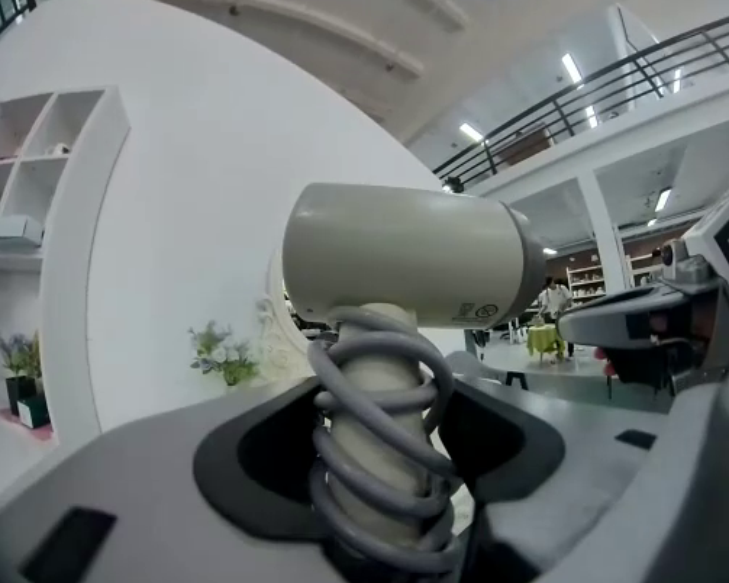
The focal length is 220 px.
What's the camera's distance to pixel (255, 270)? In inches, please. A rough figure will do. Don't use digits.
thirty inches

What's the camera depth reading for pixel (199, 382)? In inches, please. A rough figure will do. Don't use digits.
twenty-four inches

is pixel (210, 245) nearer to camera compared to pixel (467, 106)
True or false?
true

